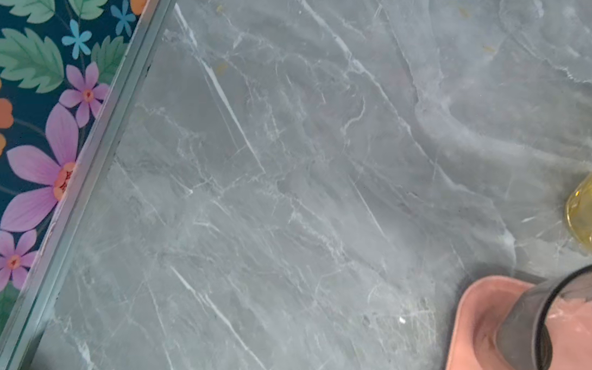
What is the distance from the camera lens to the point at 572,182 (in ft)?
0.982

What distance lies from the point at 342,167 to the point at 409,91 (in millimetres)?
99

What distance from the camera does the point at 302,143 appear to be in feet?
1.177

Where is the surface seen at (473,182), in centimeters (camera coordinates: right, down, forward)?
(16.3, -0.2, 31.6)

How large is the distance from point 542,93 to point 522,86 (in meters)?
0.020

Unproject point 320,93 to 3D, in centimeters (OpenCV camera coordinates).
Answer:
(2.6, -8.2, 37.3)

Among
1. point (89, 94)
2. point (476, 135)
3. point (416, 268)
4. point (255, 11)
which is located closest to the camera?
point (416, 268)

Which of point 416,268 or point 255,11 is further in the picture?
point 255,11

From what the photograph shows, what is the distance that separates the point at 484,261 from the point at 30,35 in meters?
0.450

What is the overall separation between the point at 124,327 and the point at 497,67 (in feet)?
1.349

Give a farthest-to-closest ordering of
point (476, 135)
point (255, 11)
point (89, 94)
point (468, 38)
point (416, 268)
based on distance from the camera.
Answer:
point (89, 94) > point (255, 11) > point (468, 38) > point (476, 135) > point (416, 268)

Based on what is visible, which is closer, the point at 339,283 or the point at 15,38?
the point at 339,283

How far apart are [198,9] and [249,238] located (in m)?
0.240

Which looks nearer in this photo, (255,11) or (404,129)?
(404,129)

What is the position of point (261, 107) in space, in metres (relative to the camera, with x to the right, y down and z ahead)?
(-0.030, -0.068, 0.379)

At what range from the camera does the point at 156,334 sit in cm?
32.4

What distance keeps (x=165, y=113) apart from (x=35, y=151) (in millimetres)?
133

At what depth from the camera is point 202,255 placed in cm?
34.0

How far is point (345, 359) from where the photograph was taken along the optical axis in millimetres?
287

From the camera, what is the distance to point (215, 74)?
400 mm

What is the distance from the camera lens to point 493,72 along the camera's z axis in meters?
0.347

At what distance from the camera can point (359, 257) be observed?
31.3cm

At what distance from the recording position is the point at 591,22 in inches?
13.61
